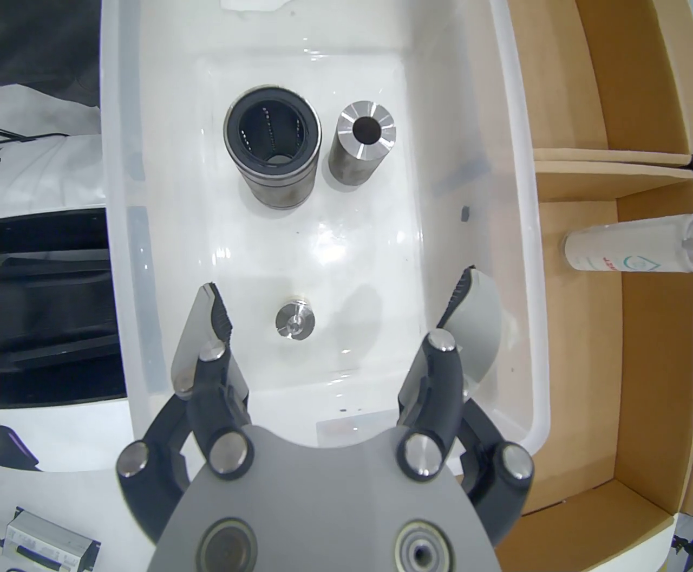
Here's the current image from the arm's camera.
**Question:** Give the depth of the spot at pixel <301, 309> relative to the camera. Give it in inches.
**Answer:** It's roughly 6.6 in from the lens.

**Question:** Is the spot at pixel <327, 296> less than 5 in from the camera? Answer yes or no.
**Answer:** No

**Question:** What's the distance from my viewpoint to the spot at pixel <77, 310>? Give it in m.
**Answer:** Estimated at 0.445 m.

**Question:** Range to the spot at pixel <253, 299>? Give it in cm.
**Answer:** Looks like 20.4 cm.

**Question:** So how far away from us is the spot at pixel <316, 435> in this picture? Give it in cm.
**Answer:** Its depth is about 21.6 cm.

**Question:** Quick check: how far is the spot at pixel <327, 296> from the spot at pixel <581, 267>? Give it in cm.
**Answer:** It comes to 23.3 cm.

